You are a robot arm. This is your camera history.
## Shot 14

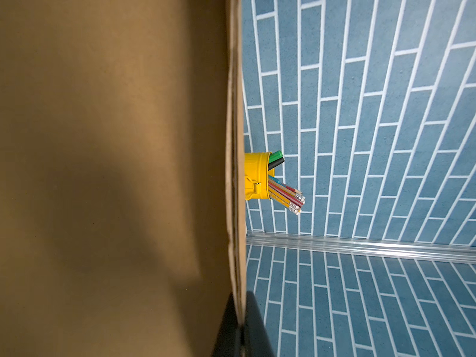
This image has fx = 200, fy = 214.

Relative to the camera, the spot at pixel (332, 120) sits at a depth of 468 millimeters.
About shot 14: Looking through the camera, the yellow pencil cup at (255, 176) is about 383 millimeters away.
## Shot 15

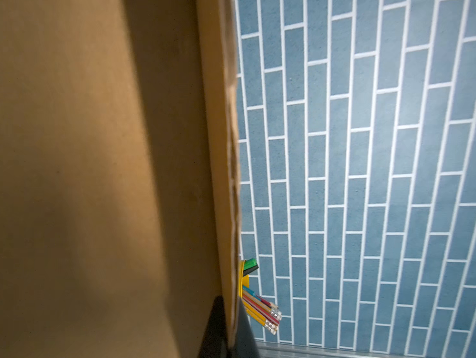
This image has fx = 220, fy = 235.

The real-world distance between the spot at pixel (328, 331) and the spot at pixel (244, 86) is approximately 648 millimeters.
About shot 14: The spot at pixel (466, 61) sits 361 millimeters from the camera.
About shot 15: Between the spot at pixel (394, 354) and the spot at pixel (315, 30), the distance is 783 millimeters.
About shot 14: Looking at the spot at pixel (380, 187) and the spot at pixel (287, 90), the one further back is the spot at pixel (380, 187).
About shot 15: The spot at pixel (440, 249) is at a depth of 507 millimeters.
